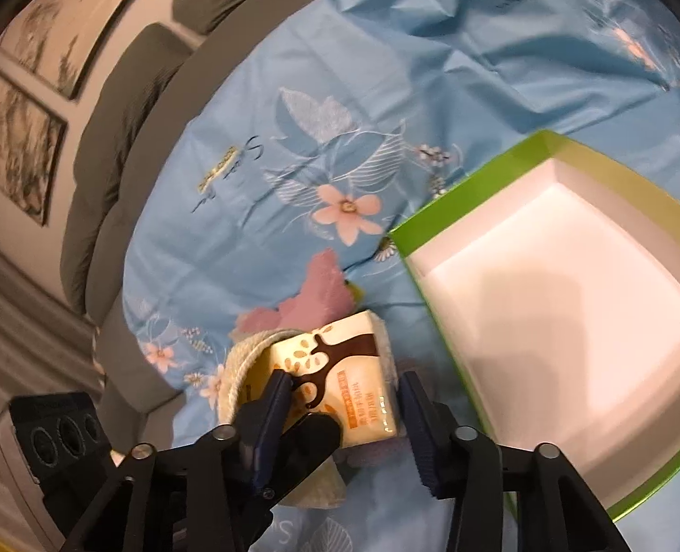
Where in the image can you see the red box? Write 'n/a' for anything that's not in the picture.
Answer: n/a
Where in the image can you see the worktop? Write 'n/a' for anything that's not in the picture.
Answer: n/a
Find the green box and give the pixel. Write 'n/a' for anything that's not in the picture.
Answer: <559, 301>
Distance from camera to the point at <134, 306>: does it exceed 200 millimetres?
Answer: Yes.
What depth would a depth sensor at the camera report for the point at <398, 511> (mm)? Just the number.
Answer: 174
